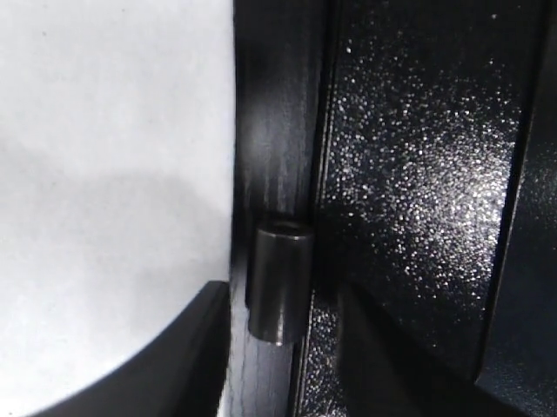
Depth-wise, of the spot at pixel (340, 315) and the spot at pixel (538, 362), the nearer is the spot at pixel (340, 315).
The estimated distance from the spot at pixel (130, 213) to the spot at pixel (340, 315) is 0.062 meters.
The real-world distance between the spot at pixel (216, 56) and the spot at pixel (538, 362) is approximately 0.150 meters.
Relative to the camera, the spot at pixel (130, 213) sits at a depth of 0.116 meters.
